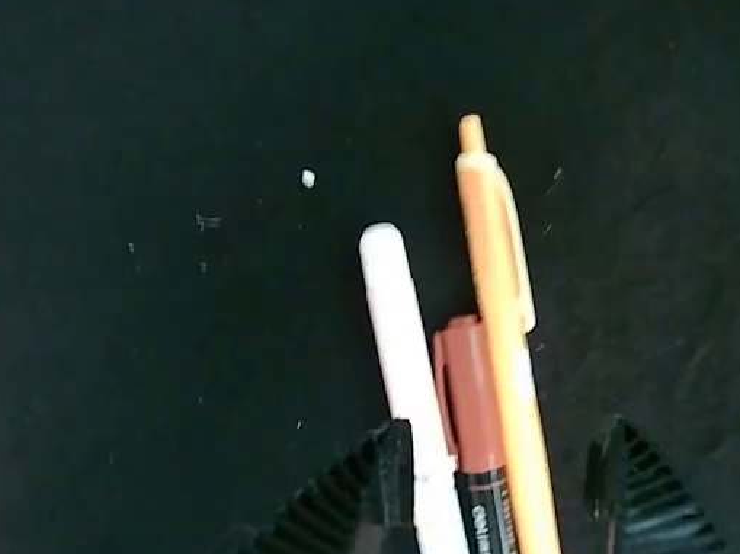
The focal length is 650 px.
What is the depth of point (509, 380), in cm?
18.2
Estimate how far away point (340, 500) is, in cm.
10.9
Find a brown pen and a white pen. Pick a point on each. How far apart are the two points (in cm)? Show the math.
Brown pen: pixel (463, 358), depth ≈ 18.1 cm
White pen: pixel (400, 342), depth ≈ 18.0 cm
Difference across the image ≈ 1.8 cm
Depth difference = 18.1 − 18.0 = 0.1 cm
Distance = √(difference across the image² + depth difference²) = √(1.8² + 0.1²) = 1.8 cm
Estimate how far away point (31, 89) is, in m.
0.168
